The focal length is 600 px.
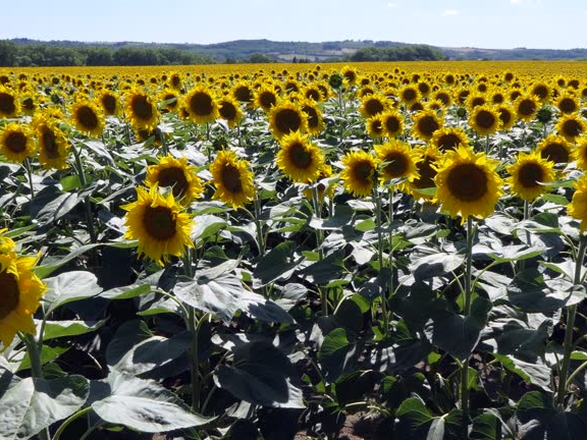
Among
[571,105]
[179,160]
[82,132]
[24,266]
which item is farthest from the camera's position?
[571,105]

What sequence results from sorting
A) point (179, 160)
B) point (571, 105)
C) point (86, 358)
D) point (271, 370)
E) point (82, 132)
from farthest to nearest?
point (571, 105) → point (82, 132) → point (86, 358) → point (179, 160) → point (271, 370)

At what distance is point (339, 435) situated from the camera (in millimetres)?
3523

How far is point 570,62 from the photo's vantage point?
195ft

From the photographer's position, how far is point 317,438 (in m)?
3.35

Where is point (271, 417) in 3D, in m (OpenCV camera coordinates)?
(-0.11, 0.99, 3.02)

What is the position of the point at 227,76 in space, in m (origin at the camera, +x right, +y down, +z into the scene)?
(-1.78, -3.88, 16.36)

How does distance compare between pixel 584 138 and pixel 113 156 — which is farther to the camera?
pixel 113 156

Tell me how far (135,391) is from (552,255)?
2.06 m

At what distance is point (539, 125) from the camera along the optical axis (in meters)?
8.14

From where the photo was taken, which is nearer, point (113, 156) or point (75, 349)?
point (75, 349)

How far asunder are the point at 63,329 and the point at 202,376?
1.70m

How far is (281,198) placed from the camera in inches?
189

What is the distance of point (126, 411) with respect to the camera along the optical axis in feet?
6.54

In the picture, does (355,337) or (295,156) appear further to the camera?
(295,156)

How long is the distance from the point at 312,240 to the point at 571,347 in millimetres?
2972

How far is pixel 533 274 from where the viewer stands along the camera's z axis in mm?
2770

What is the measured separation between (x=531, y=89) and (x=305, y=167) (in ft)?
19.7

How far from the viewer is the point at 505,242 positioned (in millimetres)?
4366

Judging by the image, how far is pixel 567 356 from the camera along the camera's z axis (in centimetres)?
287

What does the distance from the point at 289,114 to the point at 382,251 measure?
7.51ft

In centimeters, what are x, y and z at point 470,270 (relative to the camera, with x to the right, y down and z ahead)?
(87, 25, 295)

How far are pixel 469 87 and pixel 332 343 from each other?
386 inches
